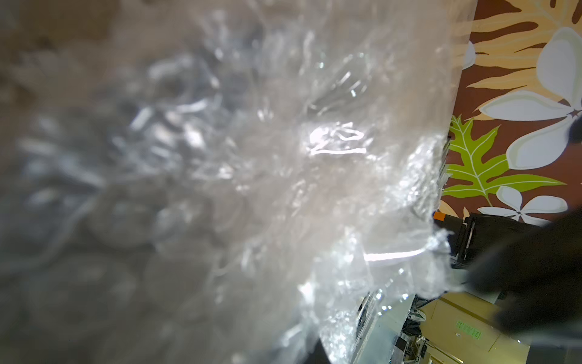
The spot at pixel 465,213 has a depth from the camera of 59 cm.
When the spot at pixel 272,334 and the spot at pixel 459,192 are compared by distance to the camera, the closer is the spot at pixel 272,334.
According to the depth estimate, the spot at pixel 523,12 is 39 cm from the camera.
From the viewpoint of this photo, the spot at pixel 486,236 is 30 cm away.
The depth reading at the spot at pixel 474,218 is 33 cm.
